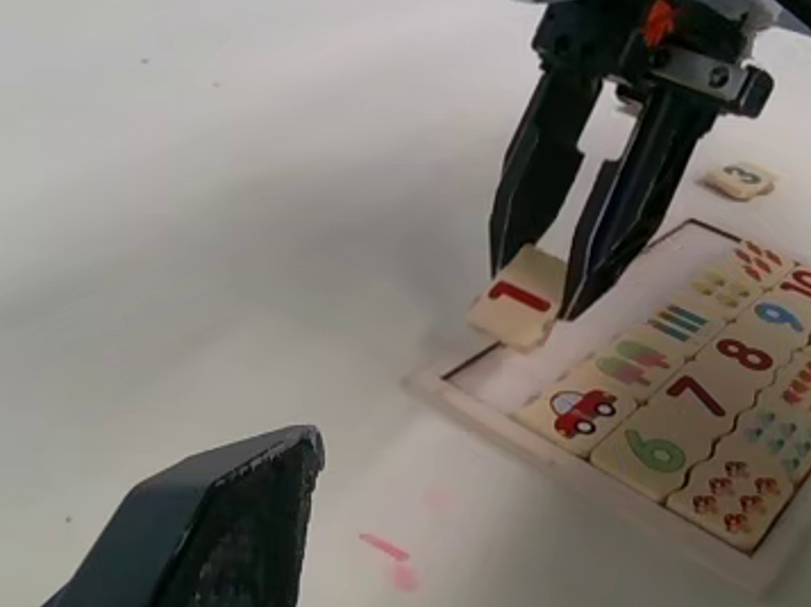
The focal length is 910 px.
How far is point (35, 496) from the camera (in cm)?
23.3
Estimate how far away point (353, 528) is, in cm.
24.4
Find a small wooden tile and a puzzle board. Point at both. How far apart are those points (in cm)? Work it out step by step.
Small wooden tile: at (516, 312), depth ≈ 29.7 cm
Puzzle board: at (707, 403), depth ≈ 30.9 cm
Difference across the image ≈ 7.2 cm
Depth difference = 30.9 − 29.7 = 1.2 cm
Total distance = √(difference across the image² + depth difference²) = √(7.2² + 1.2²) = 7.3 cm
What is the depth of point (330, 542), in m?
0.24
